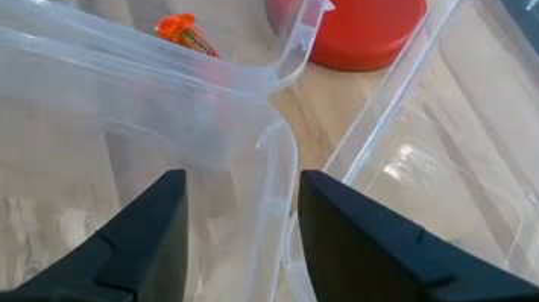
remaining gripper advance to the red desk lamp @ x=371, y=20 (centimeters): 33.6
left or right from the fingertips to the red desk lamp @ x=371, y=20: right
